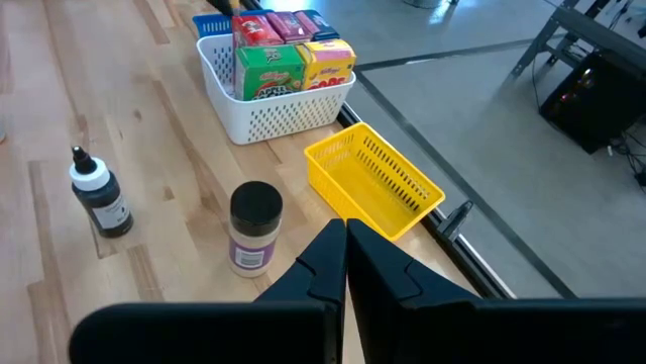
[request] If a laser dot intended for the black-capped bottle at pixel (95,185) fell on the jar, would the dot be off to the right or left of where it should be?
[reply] Right.
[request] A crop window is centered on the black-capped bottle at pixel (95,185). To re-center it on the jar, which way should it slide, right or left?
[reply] Right.
